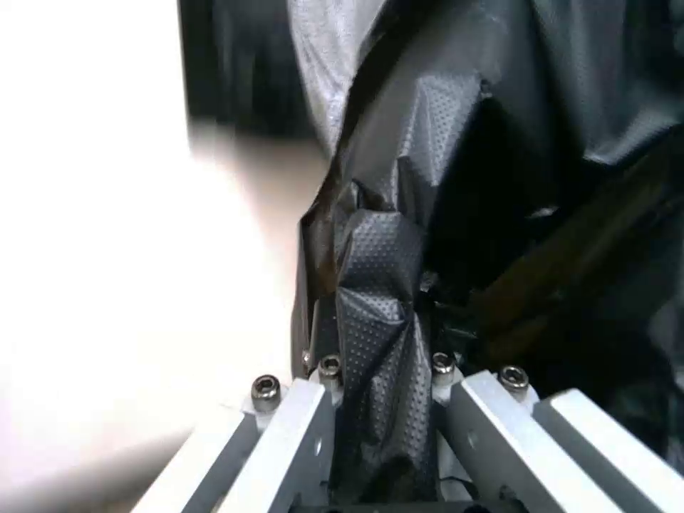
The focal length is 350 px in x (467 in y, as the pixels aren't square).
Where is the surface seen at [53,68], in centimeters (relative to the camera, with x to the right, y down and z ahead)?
(-27.7, -13.9, 33.1)

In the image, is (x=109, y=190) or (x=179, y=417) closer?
(x=109, y=190)

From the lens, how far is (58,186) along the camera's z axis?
346mm

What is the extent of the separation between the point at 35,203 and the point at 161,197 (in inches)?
4.43

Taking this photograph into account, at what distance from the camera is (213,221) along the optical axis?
421 mm

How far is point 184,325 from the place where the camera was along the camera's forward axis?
0.429m

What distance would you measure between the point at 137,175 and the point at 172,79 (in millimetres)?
87

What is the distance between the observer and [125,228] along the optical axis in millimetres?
378

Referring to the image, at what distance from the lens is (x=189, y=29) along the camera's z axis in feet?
1.165

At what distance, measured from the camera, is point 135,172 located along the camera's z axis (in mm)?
376

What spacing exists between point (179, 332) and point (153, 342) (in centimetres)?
3.0

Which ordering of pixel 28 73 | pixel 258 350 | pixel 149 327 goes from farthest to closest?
pixel 258 350, pixel 149 327, pixel 28 73

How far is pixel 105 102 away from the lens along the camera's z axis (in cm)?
35.3

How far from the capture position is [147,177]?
1.251ft

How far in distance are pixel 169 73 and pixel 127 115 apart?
5.6 cm

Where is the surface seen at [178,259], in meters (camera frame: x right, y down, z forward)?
(-0.193, 0.000, 0.410)

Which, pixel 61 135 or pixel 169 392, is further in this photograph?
pixel 169 392

